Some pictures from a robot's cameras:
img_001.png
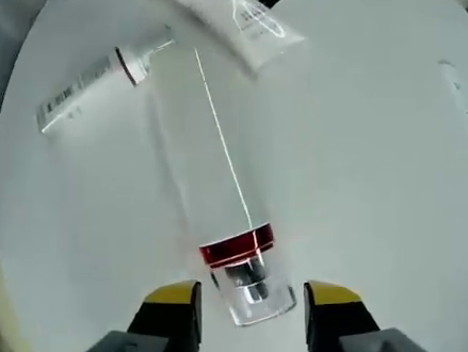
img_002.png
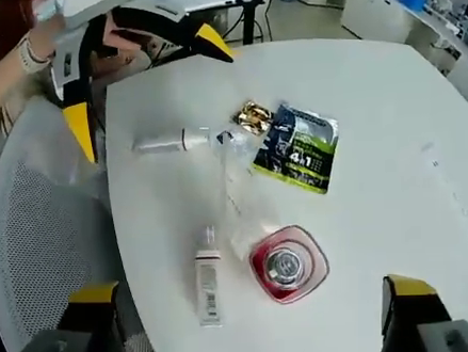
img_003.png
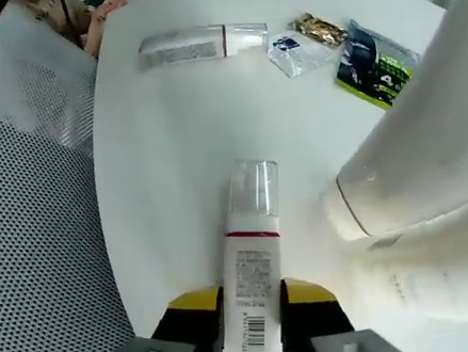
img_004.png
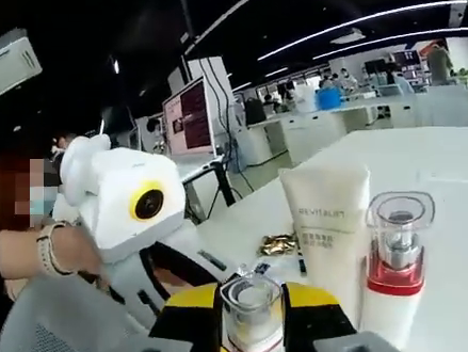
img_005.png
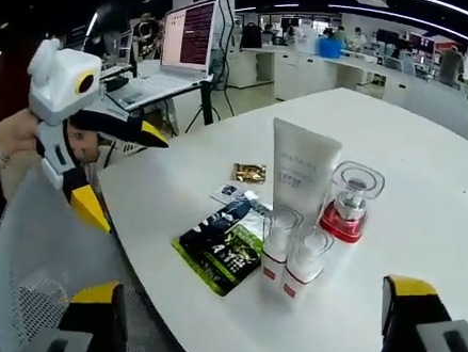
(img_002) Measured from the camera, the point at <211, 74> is 45 cm away.
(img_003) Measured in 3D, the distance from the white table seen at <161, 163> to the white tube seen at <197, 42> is 11 cm.
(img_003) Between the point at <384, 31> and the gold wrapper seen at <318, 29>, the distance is 13 cm.
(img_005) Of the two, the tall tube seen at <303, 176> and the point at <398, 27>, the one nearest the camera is the tall tube seen at <303, 176>.
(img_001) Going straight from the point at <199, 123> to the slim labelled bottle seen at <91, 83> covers 8 cm.
